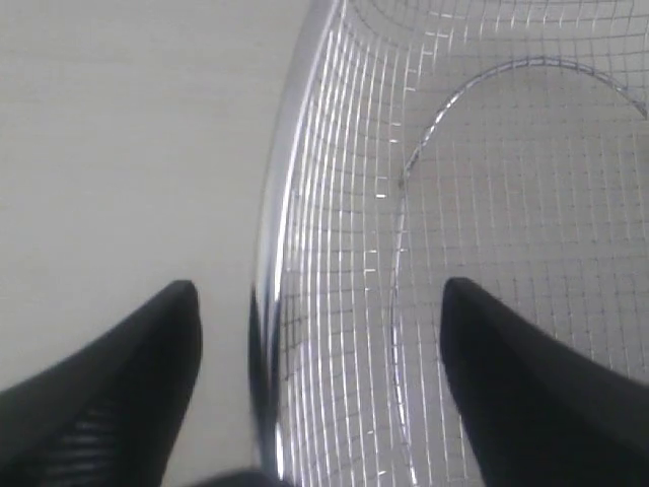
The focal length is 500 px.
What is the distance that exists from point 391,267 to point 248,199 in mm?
68

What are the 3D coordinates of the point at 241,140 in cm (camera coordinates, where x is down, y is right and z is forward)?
(-3.4, -3.4, 21.2)

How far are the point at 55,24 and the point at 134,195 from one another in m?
0.08

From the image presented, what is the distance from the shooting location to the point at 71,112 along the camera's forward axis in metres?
0.21

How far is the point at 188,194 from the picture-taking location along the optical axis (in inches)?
8.04

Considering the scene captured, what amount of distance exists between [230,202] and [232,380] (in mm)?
70

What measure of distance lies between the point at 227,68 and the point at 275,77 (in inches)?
0.82

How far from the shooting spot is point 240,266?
7.90 inches

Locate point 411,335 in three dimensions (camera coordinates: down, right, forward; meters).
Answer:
(0.048, 0.037, 0.209)

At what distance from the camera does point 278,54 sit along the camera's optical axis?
8.76 inches

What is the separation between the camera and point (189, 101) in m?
0.21

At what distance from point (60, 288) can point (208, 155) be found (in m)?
0.08

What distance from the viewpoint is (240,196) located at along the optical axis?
206 mm

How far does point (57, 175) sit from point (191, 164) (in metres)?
0.05

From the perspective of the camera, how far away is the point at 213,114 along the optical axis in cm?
21.3

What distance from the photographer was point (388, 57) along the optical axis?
9.35 inches

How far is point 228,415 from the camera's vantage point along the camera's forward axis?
188 millimetres

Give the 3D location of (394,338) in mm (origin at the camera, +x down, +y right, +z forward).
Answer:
(49, 30, 208)
